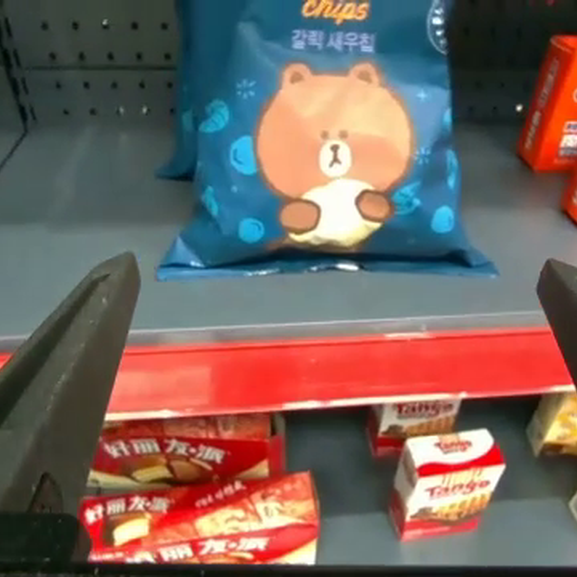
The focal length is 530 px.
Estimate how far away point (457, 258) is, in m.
0.326
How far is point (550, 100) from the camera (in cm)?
40.6
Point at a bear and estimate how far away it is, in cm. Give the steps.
Location: (334, 138)
Opposite edges: (334, 74), (334, 247)
Size in the image = 247 - 74 = 173 px
Real size: about 9.1 cm
Distance = focal length * real size / size in the image = 530 * 9.1 / 173 = 27.9 cm
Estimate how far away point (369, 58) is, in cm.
26.9
